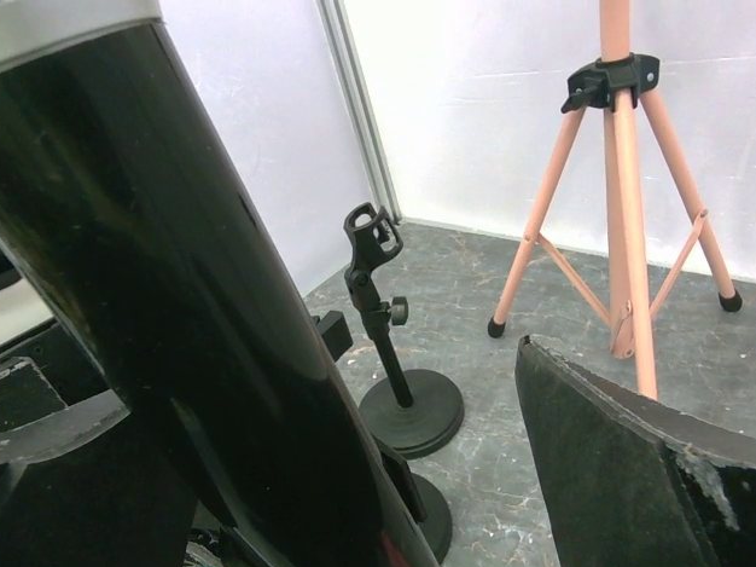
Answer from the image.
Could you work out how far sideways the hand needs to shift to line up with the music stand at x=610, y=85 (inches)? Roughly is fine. Right: 6 in
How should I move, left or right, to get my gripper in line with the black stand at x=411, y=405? Right
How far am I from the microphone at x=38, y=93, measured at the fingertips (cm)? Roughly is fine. ~10 cm
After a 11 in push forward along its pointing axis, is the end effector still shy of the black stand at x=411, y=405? No
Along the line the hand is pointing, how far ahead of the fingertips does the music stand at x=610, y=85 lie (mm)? ~252 mm
